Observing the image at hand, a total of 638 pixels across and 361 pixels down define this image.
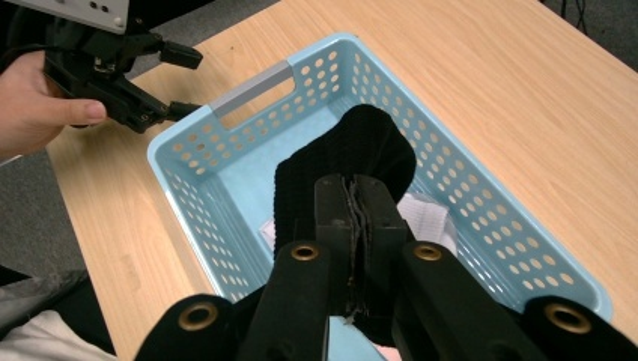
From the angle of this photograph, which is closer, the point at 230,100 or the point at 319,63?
the point at 230,100

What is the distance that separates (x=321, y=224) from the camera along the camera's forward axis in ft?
0.257

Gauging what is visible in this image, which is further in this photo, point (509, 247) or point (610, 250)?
point (610, 250)

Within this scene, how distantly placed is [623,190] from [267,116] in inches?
13.78

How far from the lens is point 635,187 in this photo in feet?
1.019

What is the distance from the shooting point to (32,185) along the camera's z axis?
1065 mm

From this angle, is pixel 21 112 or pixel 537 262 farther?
pixel 21 112

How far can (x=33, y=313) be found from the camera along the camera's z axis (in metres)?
0.411

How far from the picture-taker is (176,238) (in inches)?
12.77

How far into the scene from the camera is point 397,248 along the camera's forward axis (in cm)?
7.7

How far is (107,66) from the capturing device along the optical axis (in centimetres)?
28.2

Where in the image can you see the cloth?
(354, 151)

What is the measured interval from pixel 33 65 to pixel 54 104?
38 mm

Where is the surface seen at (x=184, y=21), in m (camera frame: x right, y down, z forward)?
(-0.552, -0.652, 1.337)

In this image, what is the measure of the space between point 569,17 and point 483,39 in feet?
3.895

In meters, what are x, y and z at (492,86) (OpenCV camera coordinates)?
(0.195, -0.105, 0.364)

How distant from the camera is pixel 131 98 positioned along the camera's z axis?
0.290m

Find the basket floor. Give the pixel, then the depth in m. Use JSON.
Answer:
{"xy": [249, 187], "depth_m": 0.338}

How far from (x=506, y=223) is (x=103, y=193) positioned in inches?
15.27
